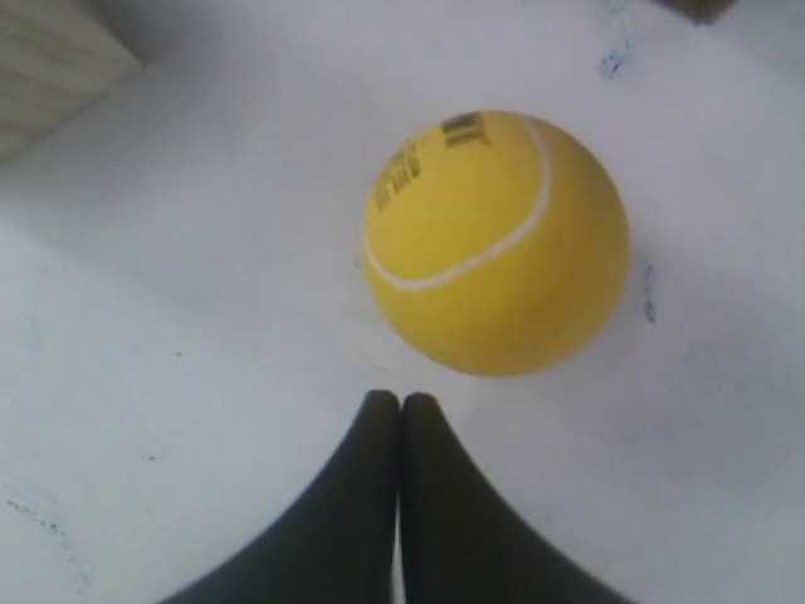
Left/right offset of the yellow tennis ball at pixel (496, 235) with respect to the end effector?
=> right 1.7 centimeters
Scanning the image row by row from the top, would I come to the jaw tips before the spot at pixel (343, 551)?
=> yes
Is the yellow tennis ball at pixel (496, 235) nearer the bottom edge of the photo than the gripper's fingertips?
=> no
